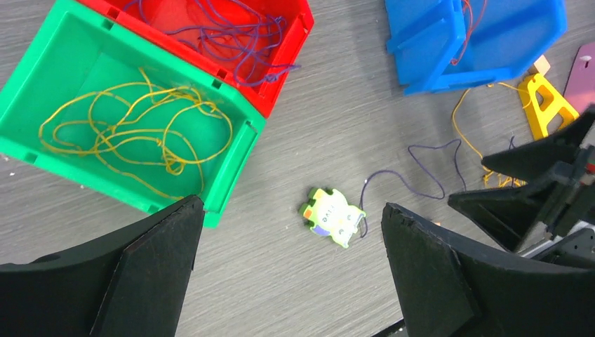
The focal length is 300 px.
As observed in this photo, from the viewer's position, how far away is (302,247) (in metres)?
0.355

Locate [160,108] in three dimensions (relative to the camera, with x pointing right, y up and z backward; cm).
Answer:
(-13.9, 6.2, -30.5)

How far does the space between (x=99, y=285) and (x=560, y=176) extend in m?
0.297

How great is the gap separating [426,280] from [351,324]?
1.046ft

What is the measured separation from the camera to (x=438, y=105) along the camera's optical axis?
1.349 ft

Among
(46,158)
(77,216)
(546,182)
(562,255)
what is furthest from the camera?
(562,255)

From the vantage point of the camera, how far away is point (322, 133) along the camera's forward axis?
362 mm

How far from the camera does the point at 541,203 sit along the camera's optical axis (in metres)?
0.258

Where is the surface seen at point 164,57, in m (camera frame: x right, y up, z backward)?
(-0.105, 0.089, -0.238)

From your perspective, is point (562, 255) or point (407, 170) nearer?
point (407, 170)

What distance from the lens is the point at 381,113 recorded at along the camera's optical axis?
0.385 metres

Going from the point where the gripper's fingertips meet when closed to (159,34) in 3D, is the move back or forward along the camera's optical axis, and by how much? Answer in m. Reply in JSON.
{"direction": "forward", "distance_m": 0.086}

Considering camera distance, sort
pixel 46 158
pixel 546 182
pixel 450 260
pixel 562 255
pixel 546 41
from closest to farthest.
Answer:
pixel 450 260, pixel 46 158, pixel 546 182, pixel 546 41, pixel 562 255

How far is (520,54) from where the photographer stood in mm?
363

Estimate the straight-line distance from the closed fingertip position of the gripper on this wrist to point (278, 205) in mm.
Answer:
199

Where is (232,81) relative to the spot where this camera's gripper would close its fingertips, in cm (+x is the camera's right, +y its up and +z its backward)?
(-5.1, 9.2, -10.4)

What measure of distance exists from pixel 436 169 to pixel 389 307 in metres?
0.194

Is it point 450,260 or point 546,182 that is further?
point 546,182

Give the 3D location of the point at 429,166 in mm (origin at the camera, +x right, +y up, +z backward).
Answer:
(178, 4, -408)

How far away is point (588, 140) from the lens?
294 mm

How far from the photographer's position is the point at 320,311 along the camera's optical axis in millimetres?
362

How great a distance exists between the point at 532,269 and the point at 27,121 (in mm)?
303

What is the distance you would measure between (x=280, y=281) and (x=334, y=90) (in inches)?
9.22

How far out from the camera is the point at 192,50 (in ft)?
0.795

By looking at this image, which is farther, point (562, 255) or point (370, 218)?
point (562, 255)

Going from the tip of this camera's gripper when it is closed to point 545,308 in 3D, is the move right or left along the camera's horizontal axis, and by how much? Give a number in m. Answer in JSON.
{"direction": "right", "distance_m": 0.048}

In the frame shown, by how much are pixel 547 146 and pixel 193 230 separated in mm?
367
